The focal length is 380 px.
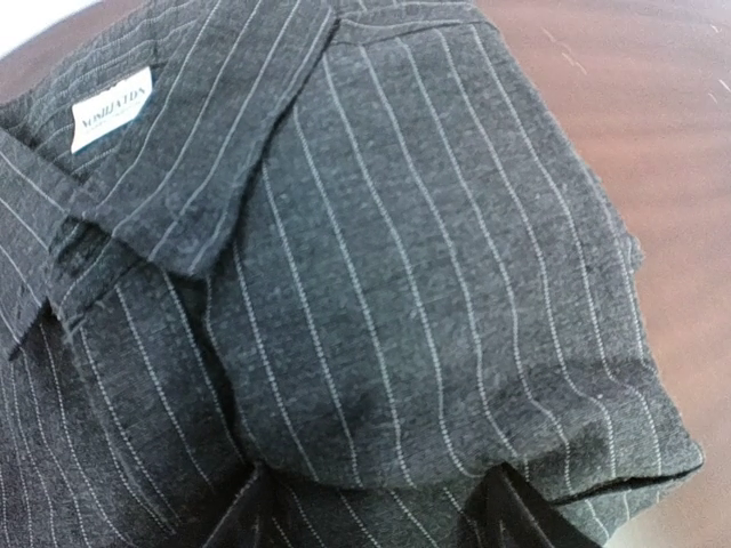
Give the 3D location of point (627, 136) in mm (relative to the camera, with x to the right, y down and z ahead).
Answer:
(112, -66, 136)

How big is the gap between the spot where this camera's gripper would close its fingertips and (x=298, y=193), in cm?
7.9

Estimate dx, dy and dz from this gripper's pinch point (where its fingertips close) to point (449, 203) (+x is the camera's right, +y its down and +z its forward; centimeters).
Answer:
(1.8, -7.4, 0.1)

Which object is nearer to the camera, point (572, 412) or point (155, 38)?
point (572, 412)

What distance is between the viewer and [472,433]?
3.19 inches

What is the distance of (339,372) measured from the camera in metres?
0.086

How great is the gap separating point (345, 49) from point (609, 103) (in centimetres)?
12.3

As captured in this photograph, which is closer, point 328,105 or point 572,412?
point 572,412

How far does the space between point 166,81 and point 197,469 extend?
0.376ft

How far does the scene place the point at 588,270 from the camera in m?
0.090

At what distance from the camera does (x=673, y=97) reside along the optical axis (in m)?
0.146

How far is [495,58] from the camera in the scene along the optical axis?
0.102 meters

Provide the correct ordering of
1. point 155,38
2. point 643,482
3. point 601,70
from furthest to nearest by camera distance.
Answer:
point 601,70
point 155,38
point 643,482

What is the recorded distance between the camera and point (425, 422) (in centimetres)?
8.3

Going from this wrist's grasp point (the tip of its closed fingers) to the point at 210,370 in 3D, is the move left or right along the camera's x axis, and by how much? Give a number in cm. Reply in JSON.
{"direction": "left", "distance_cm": 4.1}

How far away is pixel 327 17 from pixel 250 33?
1.04 inches

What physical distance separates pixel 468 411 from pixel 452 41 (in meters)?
0.108

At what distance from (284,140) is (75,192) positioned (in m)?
0.070

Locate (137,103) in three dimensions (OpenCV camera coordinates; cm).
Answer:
(-8.3, -6.4, 10.6)

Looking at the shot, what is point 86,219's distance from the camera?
8.9cm

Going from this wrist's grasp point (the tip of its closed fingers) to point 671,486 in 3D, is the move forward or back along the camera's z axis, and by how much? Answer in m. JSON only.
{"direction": "back", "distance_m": 0.018}

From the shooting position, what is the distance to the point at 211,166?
0.093 m

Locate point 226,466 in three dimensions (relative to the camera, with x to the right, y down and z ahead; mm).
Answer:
(-36, 44, 82)

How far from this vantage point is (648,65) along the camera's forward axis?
15.1cm

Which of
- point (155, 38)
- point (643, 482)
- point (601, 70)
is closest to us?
point (643, 482)

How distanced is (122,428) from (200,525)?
4.0 centimetres

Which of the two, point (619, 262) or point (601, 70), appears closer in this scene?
point (619, 262)
